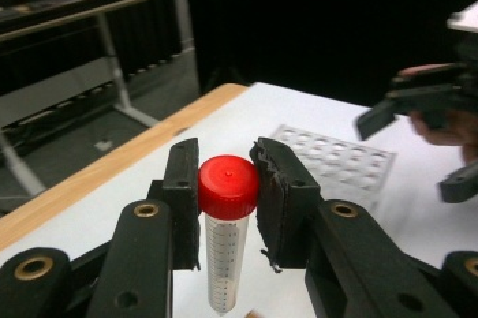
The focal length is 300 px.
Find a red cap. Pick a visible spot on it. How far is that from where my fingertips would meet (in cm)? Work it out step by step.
Where the fingertips would meet: pixel (224, 174), depth ≈ 11.4 cm
Red cap: pixel (228, 172), depth ≈ 9.4 cm
Ahead = object depth - fingertip depth = 9.4 - 11.4 = -2.0 cm
Right of the fingertips ≈ 0.0 cm
Down from the fingertips ≈ -0.2 cm
Straight-line distance = sqrt(ahead^2 + right^2 + down^2) = sqrt((-2.0)^2 + 0.0^2 + (-0.2)^2) = 2.0 cm
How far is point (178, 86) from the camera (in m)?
2.253
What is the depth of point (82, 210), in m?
0.454
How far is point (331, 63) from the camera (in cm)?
108.8
